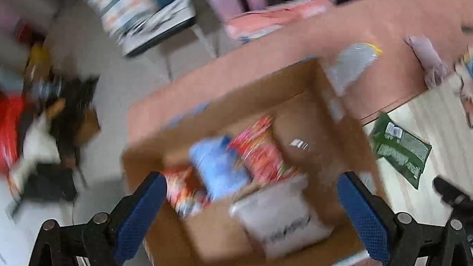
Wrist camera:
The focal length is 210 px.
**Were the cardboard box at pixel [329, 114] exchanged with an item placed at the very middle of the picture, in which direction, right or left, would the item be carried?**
Right.

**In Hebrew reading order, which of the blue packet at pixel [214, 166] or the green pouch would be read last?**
The blue packet.

